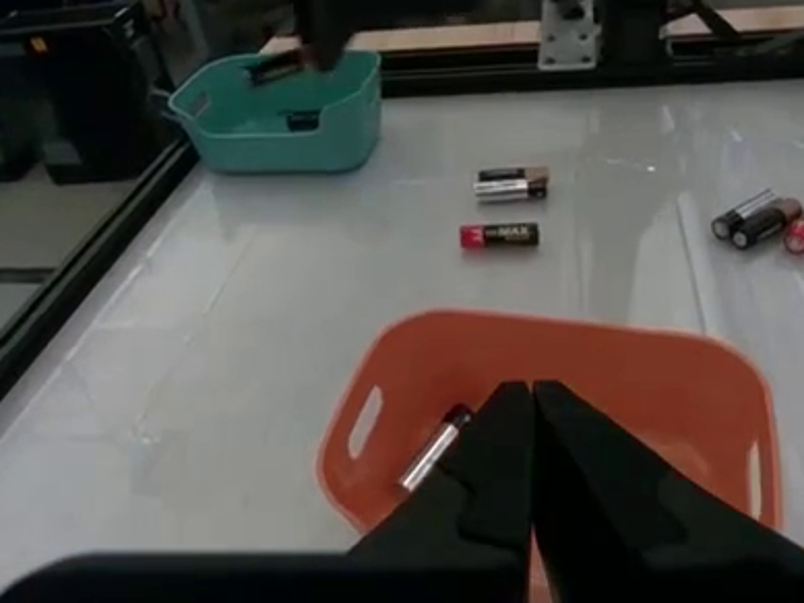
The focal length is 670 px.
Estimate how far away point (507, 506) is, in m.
0.065
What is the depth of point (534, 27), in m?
0.680
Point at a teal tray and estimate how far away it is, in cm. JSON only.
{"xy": [232, 112], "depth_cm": 56.9}
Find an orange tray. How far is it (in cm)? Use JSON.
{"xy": [672, 383], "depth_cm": 26.9}
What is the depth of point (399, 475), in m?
0.285
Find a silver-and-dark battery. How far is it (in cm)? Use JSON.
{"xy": [728, 224], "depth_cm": 39.2}
